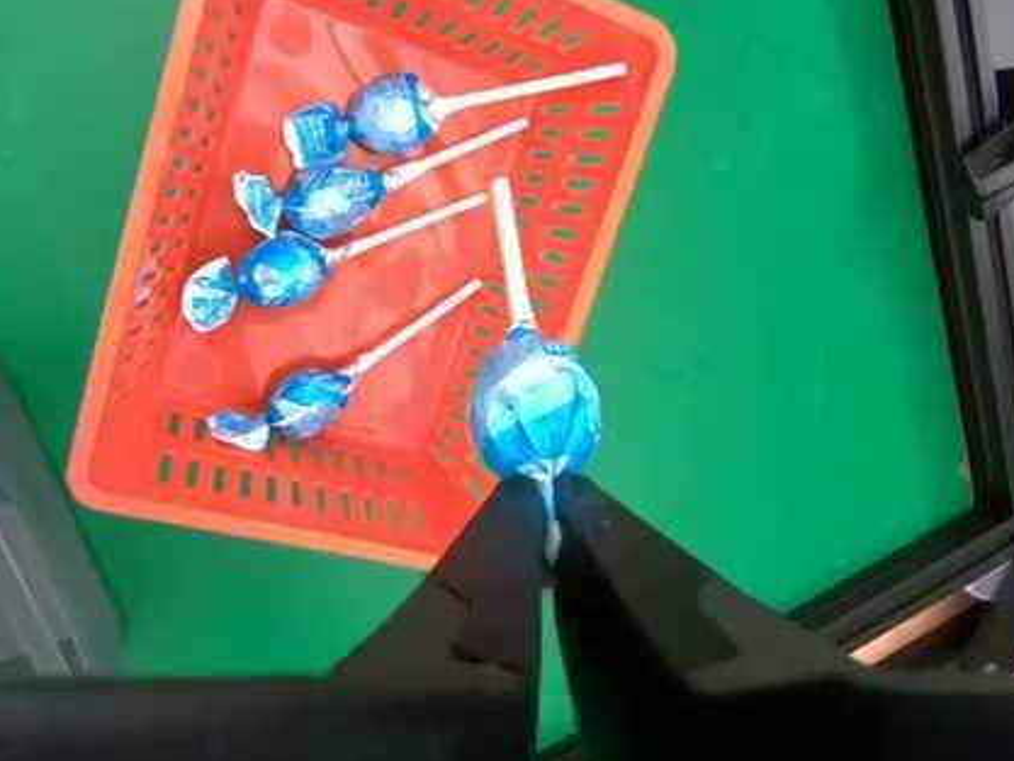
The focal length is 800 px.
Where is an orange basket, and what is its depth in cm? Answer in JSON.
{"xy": [149, 395], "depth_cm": 22.4}
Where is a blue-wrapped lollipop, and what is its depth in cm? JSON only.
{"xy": [536, 412], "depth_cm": 10.9}
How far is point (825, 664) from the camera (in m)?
0.061
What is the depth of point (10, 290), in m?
0.222
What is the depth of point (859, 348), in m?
0.310
